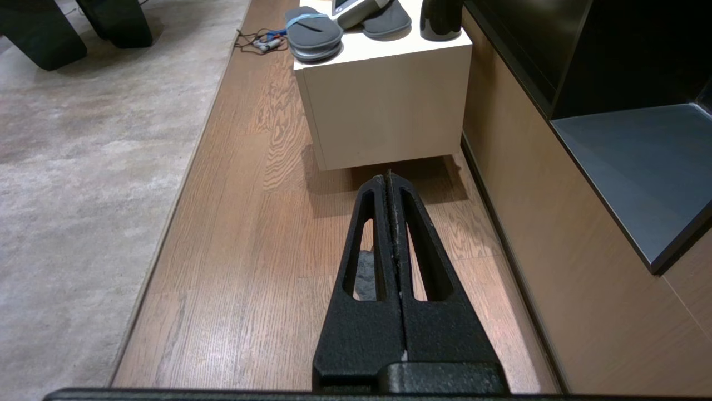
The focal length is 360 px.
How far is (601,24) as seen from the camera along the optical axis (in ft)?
1.615

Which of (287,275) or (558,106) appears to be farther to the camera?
(287,275)

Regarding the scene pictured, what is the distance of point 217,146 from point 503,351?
1.080 meters

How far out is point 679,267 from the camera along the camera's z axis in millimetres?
360

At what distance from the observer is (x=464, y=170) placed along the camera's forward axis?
3.470 feet

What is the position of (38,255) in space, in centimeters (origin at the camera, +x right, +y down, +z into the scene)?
(-89.6, 17.3, 100.9)

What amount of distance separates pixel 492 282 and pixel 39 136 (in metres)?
1.749

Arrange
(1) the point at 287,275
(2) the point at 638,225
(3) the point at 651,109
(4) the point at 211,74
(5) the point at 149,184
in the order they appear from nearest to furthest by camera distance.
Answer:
(2) the point at 638,225, (3) the point at 651,109, (1) the point at 287,275, (5) the point at 149,184, (4) the point at 211,74

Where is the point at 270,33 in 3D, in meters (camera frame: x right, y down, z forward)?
(-0.427, -0.834, 1.840)

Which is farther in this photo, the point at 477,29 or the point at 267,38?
the point at 267,38

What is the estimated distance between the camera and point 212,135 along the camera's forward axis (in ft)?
4.313

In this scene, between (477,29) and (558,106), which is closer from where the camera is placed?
(558,106)

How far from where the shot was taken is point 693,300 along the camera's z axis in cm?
34.6

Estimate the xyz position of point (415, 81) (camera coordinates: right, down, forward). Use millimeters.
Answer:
(136, -256, 797)

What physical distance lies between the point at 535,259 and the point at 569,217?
0.164 metres

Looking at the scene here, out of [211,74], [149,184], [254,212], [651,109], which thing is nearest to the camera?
[651,109]

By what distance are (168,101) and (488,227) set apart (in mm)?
1358

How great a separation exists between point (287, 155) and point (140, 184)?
0.491m

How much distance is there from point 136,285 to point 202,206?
0.922 ft

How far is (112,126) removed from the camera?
56.08 inches

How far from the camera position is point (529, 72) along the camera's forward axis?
25.53 inches

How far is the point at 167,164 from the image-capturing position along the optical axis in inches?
48.26

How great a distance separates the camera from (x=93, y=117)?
58.54 inches
